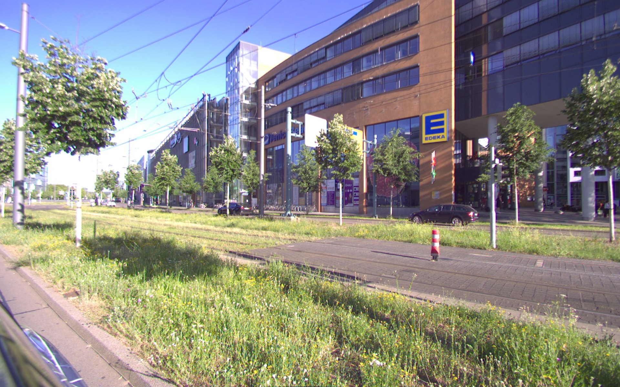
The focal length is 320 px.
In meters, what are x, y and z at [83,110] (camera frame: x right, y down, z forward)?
(-5.67, -2.04, 8.23)

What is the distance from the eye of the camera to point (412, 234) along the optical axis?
1399 centimetres

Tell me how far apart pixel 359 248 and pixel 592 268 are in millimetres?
6104

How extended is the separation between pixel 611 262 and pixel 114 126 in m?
14.6

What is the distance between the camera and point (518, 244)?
35.4 ft

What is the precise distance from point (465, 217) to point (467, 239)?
29.9 feet

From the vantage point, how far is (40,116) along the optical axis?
8.41 meters

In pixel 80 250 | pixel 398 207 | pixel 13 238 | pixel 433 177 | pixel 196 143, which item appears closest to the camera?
pixel 80 250

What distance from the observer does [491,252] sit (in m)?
10.3

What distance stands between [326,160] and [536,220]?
20.2m

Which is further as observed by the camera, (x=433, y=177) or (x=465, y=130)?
(x=465, y=130)

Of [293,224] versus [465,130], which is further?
[465,130]

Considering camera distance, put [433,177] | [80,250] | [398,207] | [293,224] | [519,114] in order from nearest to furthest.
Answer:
[80,250] → [293,224] → [519,114] → [433,177] → [398,207]

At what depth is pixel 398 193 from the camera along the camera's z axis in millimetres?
35587

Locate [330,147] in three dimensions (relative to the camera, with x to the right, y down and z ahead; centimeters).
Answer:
(134, -232, 1725)

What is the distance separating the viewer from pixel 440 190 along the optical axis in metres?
32.3

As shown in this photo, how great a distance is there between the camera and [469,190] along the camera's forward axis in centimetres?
4244

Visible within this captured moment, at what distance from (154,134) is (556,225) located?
2705 cm

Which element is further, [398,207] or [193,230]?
[398,207]

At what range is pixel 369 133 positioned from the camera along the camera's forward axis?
3945cm

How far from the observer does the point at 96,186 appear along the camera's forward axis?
56.9 metres

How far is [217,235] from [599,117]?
15.9m

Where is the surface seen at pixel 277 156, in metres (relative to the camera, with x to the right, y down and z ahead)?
(-4.54, -5.82, 53.18)
